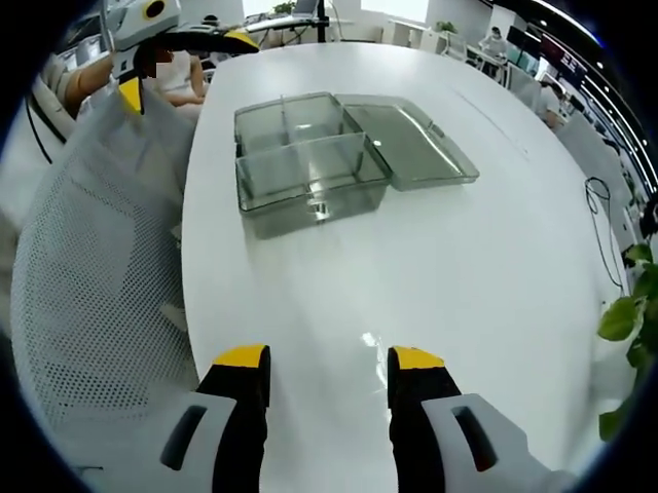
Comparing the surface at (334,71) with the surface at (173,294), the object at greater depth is the surface at (334,71).
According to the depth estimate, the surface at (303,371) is 138 millimeters from the camera.
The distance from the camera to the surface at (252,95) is 305 millimeters.
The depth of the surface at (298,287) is 164 millimeters.
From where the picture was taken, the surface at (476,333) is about 147 millimeters away.
